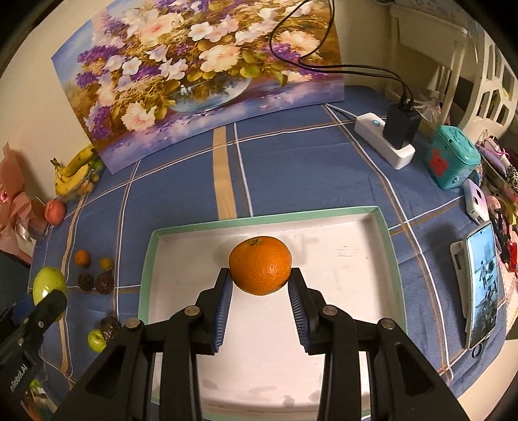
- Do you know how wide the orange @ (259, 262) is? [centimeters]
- It's about 3 cm across.
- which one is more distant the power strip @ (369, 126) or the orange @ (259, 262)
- The power strip, it's more distant.
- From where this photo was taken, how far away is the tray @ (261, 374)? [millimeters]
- 164 mm, roughly.
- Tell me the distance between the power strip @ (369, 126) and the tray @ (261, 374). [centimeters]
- Roughly 38 cm in a straight line.
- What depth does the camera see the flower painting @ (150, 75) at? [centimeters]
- That's 26 cm.
